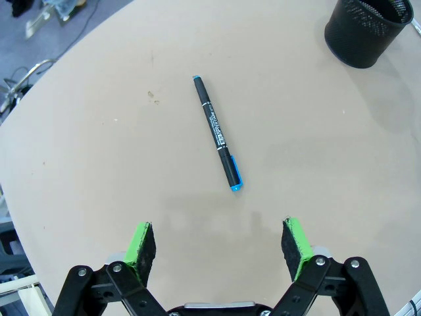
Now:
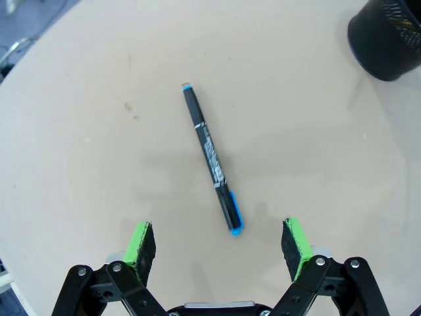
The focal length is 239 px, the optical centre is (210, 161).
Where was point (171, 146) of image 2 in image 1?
[183, 122]
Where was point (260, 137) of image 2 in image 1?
[254, 114]
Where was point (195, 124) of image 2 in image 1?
[202, 103]
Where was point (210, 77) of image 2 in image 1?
[215, 71]
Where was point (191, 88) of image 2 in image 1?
[199, 77]
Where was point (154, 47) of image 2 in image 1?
[173, 50]
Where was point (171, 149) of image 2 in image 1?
[183, 125]
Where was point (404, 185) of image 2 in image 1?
[387, 157]
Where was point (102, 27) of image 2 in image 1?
[131, 35]
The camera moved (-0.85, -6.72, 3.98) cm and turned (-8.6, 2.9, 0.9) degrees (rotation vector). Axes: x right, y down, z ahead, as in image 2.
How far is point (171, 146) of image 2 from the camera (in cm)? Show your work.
Match in image 1: (183, 122)
Lens distortion: small
Corrected for the turn = (183, 122) rotated by (8.6, -2.9, -0.9) degrees = (168, 84)
Parallax in y = 84 - 146 = -62 px
Pixels from centre = 84 - 161 = -77 px
Depth = (focal length * move down - pixels from centre * move ahead) / parallax = (239 * (-6.72) - (-77) * 3.98) / (-62) = (-1606.08 - (-306.46)) / (-62) = -1299.62 / (-62) = 21.0 cm
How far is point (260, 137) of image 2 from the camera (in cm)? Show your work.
Match in image 1: (254, 114)
Lens distortion: small
Corrected for the turn = (254, 114) rotated by (8.6, -2.9, -0.9) degrees = (242, 75)
Parallax in y = 75 - 137 = -62 px
Pixels from centre = 75 - 161 = -86 px
Depth = (focal length * move down - pixels from centre * move ahead) / parallax = (239 * (-6.72) - (-86) * 3.98) / (-62) = (-1606.08 - (-342.28)) / (-62) = -1263.8 / (-62) = 20.4 cm
